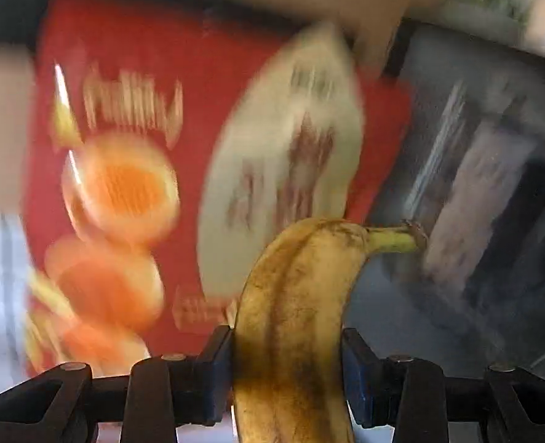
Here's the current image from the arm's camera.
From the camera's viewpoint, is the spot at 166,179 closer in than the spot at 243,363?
no
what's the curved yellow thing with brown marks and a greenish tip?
a banana
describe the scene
A yellow banana with brown streaks stands out in the foreground, its stem pointing right, between the black gripper parts along the bottom edge. Behind it is a blurry red package with round orange shapes and a pale oval with dark red lettering. The right side is a blurry dark grey area with some lighter patches.
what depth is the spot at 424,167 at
0.353 meters
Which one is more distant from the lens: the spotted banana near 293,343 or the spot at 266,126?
the spot at 266,126
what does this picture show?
A close-up of a ripe banana at a black gripper, with a blurry red printed package behind it.
